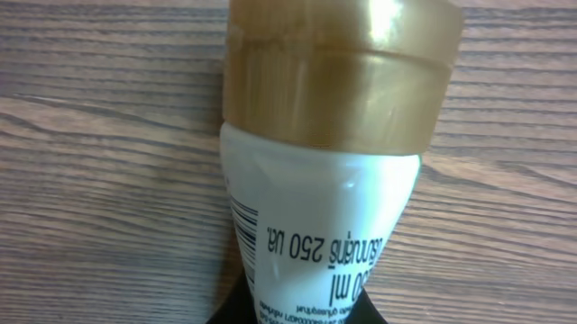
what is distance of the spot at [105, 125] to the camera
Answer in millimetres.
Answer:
139
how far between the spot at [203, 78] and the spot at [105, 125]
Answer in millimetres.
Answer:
52
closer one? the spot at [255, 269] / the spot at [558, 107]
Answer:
spot at [255, 269]
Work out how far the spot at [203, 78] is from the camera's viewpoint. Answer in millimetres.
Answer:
139
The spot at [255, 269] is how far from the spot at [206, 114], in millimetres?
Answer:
94
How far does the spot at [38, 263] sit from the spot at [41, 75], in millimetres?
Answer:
95
